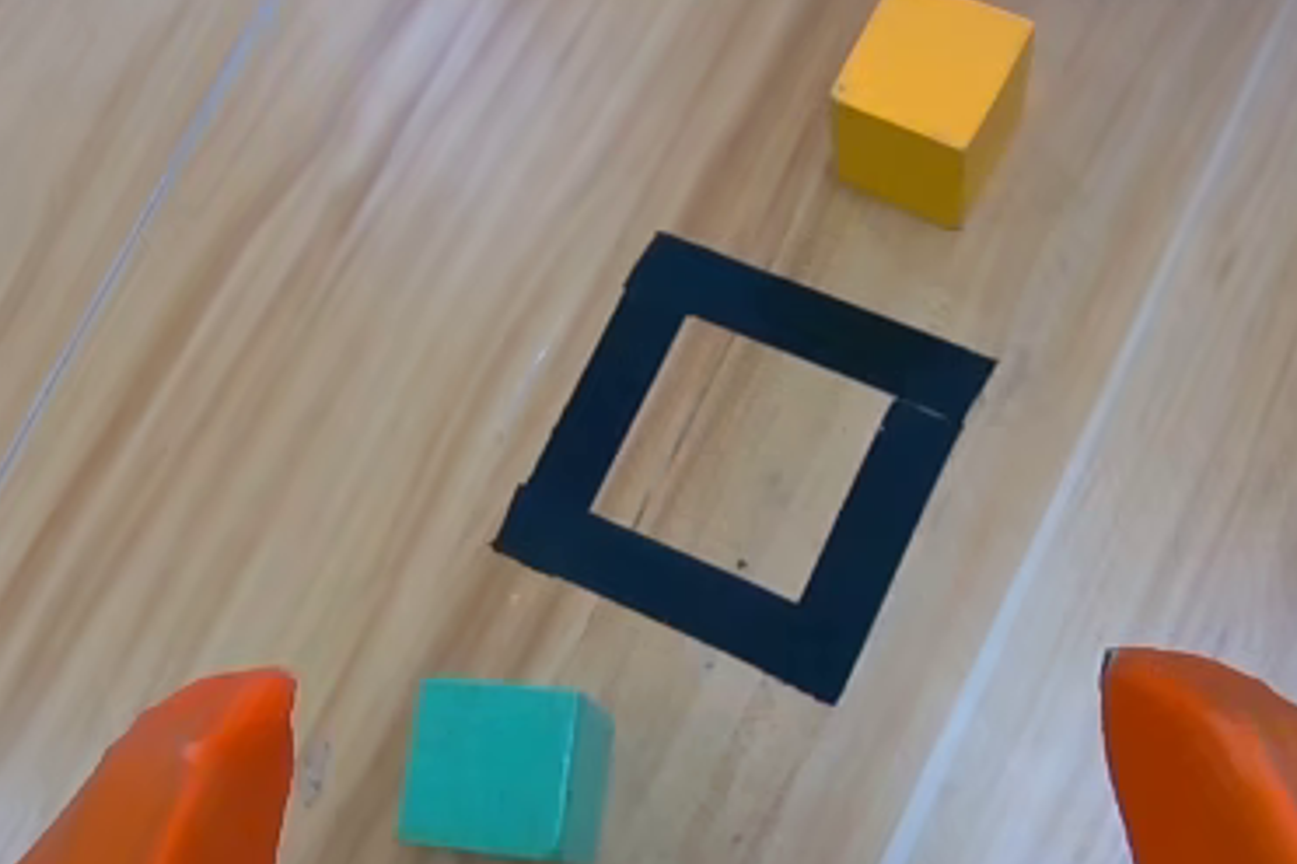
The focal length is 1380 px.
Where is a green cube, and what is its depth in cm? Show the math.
Position in the image: (512, 760)
Endpoints: (411, 758), (605, 782)
Apparent size = √((605 − 411)² + (782 − 758)²) = 195 px
True size ≈ 4.8 cm
Depth = focal length × true size ÷ apparent size = 1380 × 4.8 ÷ 195 = 34.0 cm
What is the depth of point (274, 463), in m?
0.397
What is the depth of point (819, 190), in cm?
38.2
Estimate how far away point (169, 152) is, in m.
0.428
